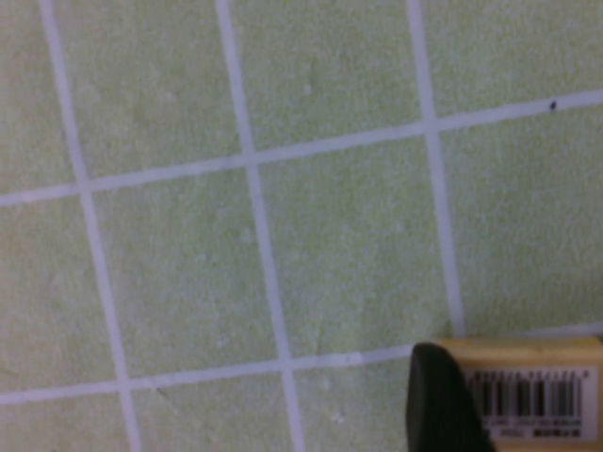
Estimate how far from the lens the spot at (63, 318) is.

About 6.1 inches

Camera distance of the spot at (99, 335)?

About 6.0 inches

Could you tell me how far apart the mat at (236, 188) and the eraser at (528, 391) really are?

About 3.2 inches

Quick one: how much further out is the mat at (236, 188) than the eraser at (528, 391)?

About 0.9 inches

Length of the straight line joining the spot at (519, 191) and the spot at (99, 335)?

About 4.4 inches

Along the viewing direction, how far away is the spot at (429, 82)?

About 5.3 inches

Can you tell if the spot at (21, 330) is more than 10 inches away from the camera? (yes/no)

No

